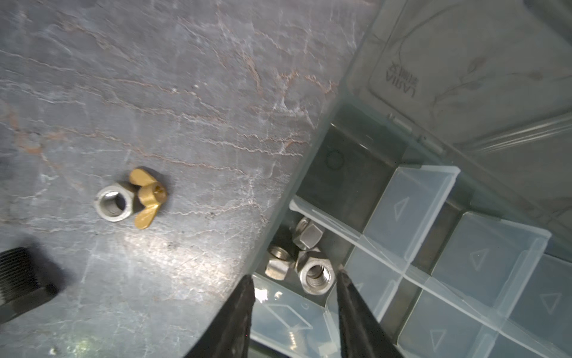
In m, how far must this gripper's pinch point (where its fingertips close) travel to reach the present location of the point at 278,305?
0.056

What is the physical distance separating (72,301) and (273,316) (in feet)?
0.504

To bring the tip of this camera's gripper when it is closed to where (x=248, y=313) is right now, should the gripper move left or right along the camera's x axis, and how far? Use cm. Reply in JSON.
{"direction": "left", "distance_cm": 2.3}

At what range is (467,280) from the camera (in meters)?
0.149

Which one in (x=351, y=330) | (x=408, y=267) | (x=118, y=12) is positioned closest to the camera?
(x=351, y=330)

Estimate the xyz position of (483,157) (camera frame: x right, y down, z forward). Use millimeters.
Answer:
(169, -14, 176)

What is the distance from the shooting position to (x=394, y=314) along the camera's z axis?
174 mm

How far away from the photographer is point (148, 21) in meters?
0.143

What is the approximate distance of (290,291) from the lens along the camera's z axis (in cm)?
16.1

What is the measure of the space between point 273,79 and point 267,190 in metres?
0.080

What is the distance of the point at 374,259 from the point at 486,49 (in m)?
0.190

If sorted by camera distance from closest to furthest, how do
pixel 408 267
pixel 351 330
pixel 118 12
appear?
pixel 351 330 < pixel 408 267 < pixel 118 12

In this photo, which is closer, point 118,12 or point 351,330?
point 351,330

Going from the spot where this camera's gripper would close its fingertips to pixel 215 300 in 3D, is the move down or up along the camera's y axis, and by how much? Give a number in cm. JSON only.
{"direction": "down", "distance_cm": 4.3}

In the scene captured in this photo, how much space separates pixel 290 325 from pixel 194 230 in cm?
9.3

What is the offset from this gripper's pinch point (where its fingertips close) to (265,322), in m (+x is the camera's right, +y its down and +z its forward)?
(-0.019, 0.031, 0.025)

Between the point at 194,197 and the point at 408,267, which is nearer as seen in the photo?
the point at 408,267

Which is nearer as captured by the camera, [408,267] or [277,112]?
[408,267]

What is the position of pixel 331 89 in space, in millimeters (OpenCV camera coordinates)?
(33, -62, 159)

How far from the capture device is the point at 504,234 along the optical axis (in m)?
0.142

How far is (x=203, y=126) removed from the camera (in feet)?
0.497

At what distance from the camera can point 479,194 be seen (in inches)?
5.26

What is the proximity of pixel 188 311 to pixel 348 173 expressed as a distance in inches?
6.42

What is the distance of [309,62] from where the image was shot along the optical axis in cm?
15.6

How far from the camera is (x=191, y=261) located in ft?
0.515

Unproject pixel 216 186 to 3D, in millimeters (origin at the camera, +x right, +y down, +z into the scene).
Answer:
(-56, 9, 155)

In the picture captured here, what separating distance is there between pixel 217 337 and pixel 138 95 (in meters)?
0.156
